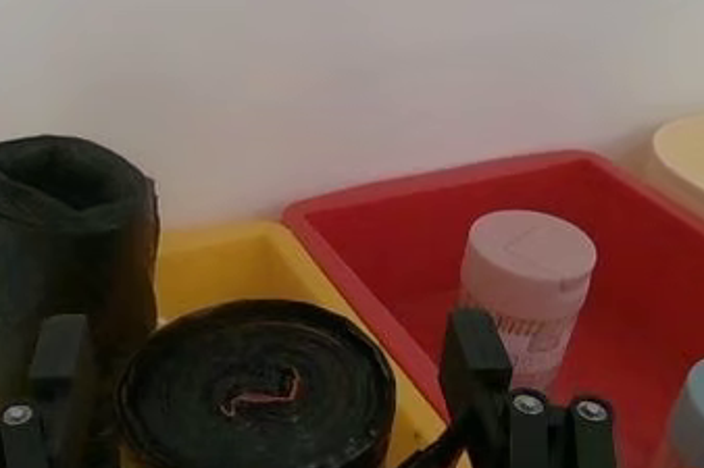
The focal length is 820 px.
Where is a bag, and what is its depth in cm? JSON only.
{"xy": [255, 417], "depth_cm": 13.4}
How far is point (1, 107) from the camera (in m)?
0.309
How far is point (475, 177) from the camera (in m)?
0.413
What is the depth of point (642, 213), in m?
0.408
